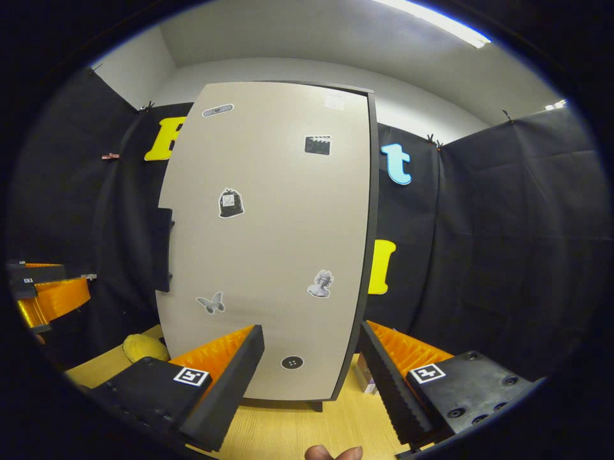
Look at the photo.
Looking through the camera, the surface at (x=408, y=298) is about 890 mm away.
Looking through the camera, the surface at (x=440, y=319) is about 635 mm away.
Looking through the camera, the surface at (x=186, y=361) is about 77 mm away.
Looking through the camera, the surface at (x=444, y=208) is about 781 mm away.
